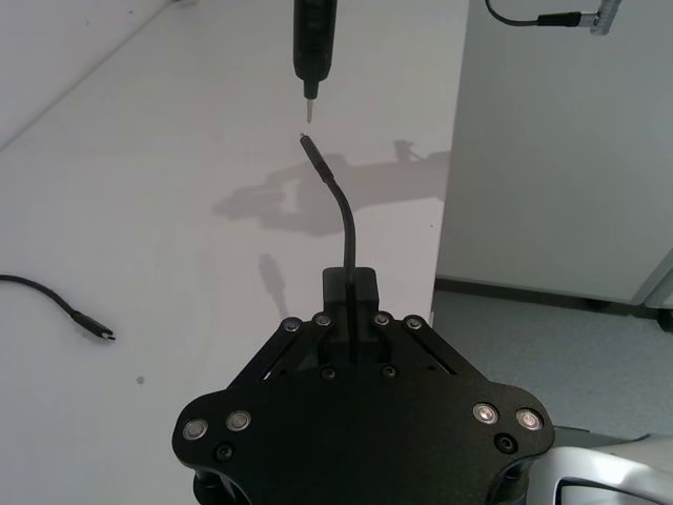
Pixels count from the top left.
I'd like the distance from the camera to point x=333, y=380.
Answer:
~4.4 inches.
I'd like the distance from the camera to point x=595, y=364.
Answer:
~47.1 inches.
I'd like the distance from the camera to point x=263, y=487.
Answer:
~3.4 inches.
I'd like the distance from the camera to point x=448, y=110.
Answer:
~16.8 inches.
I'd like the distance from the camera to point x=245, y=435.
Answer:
~3.9 inches.
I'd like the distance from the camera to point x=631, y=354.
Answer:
~47.6 inches.
